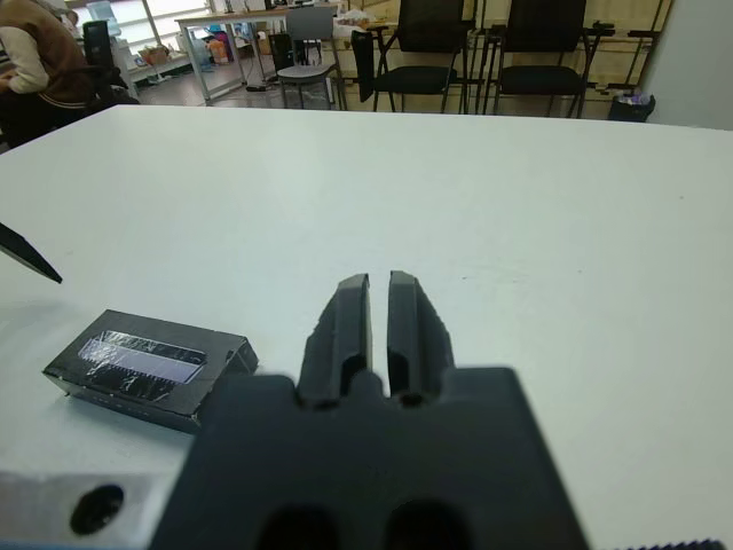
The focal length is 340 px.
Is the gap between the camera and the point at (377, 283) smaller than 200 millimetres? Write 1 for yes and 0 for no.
0
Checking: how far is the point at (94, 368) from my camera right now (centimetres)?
20.5 centimetres
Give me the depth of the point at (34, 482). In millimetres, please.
177 millimetres
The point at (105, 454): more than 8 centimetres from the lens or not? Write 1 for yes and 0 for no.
1
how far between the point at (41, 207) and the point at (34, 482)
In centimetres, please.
41.0 centimetres
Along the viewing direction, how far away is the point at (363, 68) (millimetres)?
2186 millimetres
